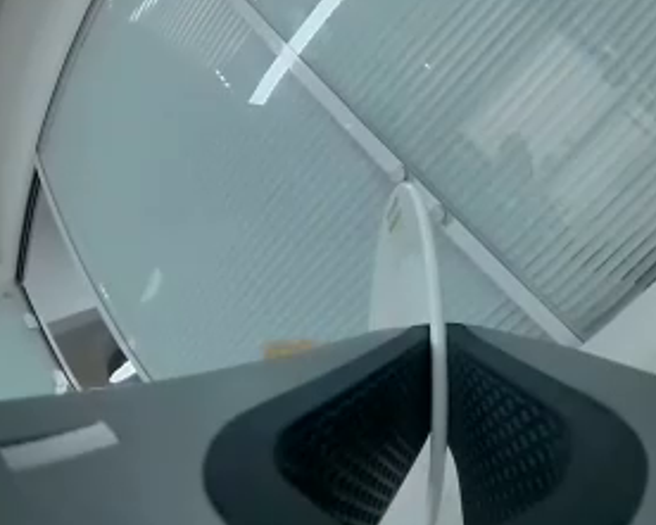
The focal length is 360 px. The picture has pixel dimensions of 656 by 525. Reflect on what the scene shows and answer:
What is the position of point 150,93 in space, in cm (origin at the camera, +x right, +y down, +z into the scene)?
(-49.7, -41.2, 89.9)

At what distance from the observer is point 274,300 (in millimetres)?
846

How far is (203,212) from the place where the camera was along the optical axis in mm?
888

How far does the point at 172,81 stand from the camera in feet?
2.779

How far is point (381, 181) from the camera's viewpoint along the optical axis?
636 mm

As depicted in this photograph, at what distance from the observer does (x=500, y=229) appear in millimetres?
552

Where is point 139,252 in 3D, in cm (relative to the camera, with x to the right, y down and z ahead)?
(-55.0, -0.7, 107.4)

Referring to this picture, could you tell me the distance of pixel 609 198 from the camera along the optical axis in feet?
1.460

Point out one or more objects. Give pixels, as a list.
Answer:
- plate [400, 272]

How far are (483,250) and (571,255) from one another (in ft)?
0.491

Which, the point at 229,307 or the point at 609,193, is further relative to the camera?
the point at 229,307

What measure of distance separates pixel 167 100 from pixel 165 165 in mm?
162

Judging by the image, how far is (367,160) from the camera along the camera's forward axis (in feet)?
2.095

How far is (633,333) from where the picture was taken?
398 mm

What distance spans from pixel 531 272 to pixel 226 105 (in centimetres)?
71.4

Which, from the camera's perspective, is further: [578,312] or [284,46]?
[284,46]

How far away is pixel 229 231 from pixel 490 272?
0.579m

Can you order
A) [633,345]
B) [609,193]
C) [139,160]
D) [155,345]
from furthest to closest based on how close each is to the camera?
[155,345] > [139,160] > [609,193] > [633,345]
